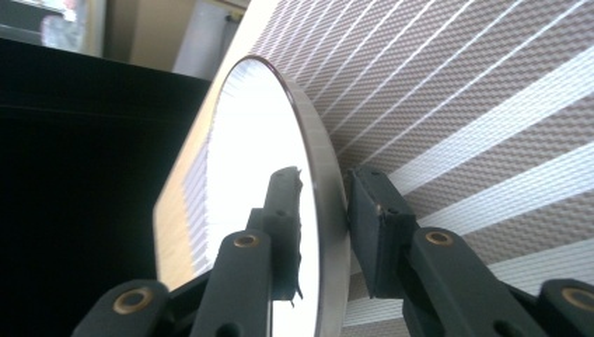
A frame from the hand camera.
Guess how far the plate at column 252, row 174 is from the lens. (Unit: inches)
approximately 9.0 in
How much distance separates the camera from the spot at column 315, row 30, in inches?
approximately 7.1 in
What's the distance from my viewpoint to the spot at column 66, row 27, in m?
approximately 1.606 m
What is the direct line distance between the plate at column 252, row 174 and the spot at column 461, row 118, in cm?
approximately 15.1 cm
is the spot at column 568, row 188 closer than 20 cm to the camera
yes
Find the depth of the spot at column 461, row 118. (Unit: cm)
approximately 11.0 cm
